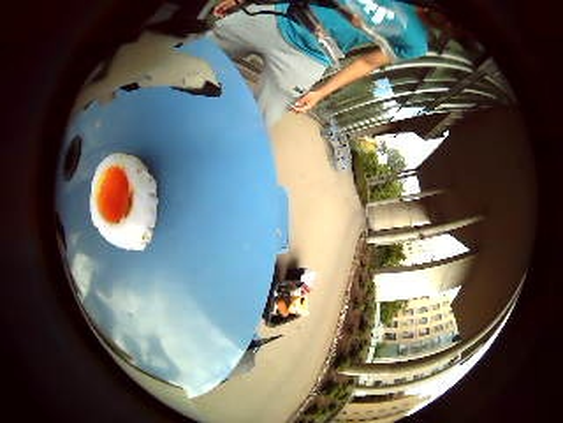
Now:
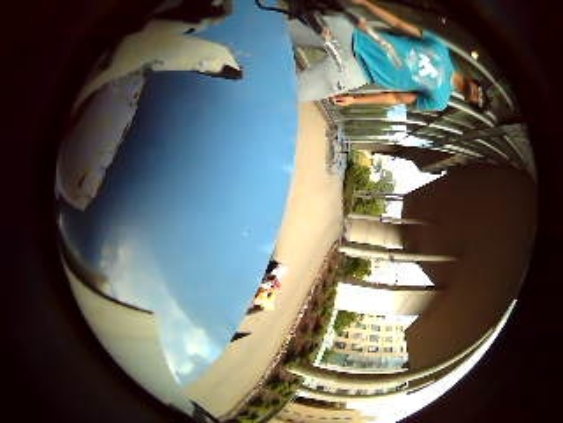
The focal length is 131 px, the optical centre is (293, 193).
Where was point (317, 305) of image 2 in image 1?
[358, 303]
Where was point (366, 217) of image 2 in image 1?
[386, 202]
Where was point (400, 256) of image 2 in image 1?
[429, 231]
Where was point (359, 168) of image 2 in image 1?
[365, 155]
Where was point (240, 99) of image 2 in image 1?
[213, 157]
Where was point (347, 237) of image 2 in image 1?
[372, 227]
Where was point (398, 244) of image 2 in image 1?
[424, 219]
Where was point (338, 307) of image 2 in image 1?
[380, 299]
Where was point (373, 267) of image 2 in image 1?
[406, 249]
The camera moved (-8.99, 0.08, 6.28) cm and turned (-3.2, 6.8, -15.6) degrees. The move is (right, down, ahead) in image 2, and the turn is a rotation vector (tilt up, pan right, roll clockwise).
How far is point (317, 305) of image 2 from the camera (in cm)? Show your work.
Match in image 1: (358, 303)
Lens distortion: too large to triangulate
Estimated depth: about 385.6 cm
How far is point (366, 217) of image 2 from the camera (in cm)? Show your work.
Match in image 1: (386, 202)
Lens distortion: too large to triangulate
Estimated depth: about 591.4 cm
